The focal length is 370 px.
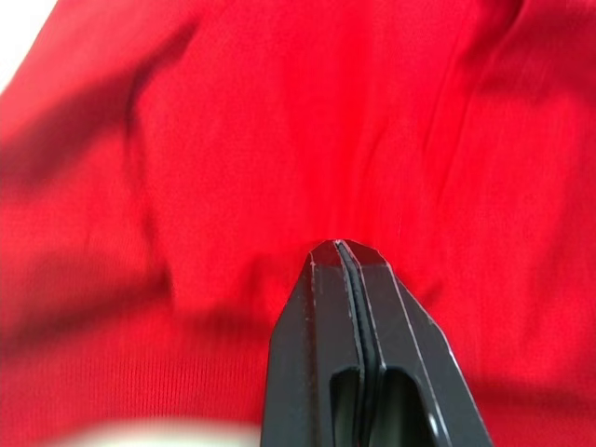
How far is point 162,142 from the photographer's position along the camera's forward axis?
0.102 metres

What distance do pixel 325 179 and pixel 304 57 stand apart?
4.0 centimetres

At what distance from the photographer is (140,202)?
0.321 feet

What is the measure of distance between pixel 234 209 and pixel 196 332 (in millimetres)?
32

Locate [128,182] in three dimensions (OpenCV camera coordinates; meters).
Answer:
(-0.047, -0.011, 0.101)

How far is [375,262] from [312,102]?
56 mm

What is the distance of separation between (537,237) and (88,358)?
122 mm

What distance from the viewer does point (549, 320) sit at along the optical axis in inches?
3.63

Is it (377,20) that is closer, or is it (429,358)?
(429,358)

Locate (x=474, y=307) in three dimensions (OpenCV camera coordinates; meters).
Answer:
(0.045, 0.022, 0.094)

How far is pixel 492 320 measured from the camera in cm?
9.3

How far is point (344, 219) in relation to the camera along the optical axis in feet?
0.326

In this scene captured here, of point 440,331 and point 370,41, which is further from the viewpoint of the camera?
point 370,41

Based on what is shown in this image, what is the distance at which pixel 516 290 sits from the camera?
95 millimetres

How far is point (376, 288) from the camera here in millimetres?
70

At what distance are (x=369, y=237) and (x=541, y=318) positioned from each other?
0.159 feet

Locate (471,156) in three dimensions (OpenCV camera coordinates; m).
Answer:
(0.050, -0.019, 0.106)

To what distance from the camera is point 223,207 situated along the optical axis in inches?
3.81

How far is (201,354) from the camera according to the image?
0.291 feet

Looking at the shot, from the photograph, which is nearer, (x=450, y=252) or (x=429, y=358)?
(x=429, y=358)
